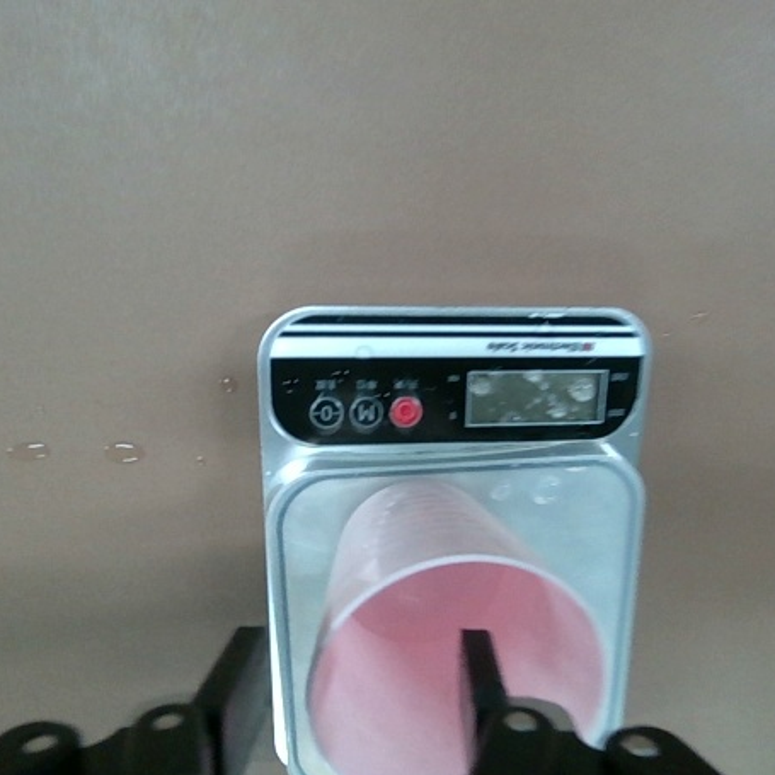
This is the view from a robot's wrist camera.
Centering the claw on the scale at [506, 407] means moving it 0.05 metres right and 0.06 metres up.
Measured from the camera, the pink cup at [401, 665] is 0.23 metres away.
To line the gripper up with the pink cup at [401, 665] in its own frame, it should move 0.01 metres right and 0.03 metres down.
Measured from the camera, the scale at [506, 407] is 0.25 metres away.
